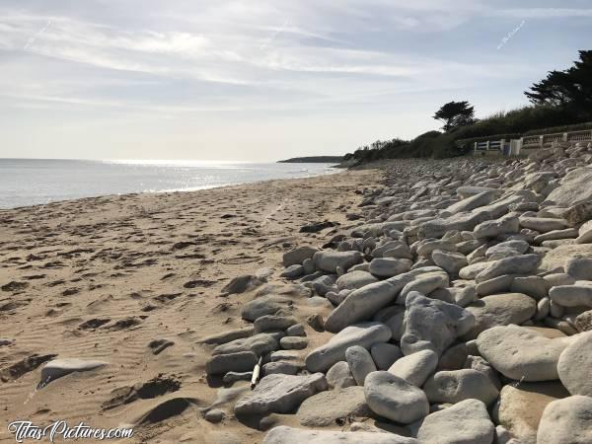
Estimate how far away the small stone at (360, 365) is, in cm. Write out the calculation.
Edge pixels: (347, 348), (363, 384)
True span ≈ 20.1 cm
Span in the image = sqrt((363 - 347)^2 + (384 - 348)^2) = 39 px
Focal length ≈ 500 px
Distance from the camera = focal length * true span / span in the image = 500 * 20.1 / 39 = 257.7 cm
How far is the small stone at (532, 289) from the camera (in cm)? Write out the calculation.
Edge pixels: (512, 281), (547, 293)
True span ≈ 22.2 cm
Span in the image = sqrt((547 - 512)^2 + (293 - 281)^2) = 37 px
Distance from the camera = focal length * true span / span in the image = 500 * 22.2 / 37 = 300.0 cm
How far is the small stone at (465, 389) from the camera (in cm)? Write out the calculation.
Edge pixels: (423, 387), (499, 390)
True span ≈ 33.3 cm
Span in the image = sqrt((499 - 423)^2 + (390 - 387)^2) = 76 px
Distance from the camera = focal length * true span / span in the image = 500 * 33.3 / 76 = 219.1 cm
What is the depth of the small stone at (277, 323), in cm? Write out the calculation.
Edge pixels: (253, 325), (297, 321)
True span ≈ 30.9 cm
Span in the image = sqrt((297 - 253)^2 + (325 - 321)^2) = 44 px
Distance from the camera = focal length * true span / span in the image = 500 * 30.9 / 44 = 351.1 cm
